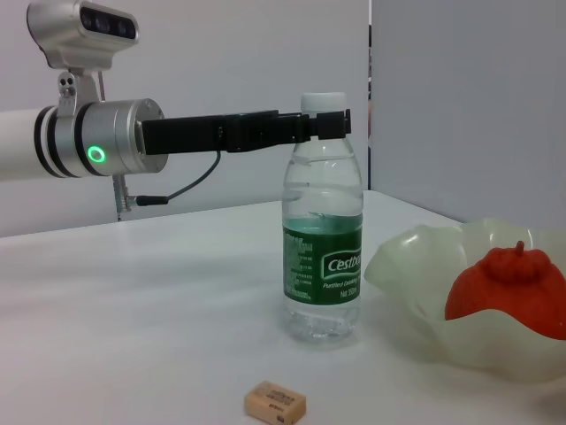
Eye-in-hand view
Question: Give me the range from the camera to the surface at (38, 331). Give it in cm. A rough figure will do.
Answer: Close to 45 centimeters.

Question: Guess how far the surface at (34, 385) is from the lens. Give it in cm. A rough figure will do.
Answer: 37 centimeters or so.

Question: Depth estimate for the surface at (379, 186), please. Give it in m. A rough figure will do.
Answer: The depth is 0.87 meters.

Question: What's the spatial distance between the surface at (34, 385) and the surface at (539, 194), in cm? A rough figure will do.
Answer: 51 centimeters or so.

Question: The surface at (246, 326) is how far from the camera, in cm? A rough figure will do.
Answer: It's 44 centimeters away.

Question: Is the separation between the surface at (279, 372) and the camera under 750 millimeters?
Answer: yes

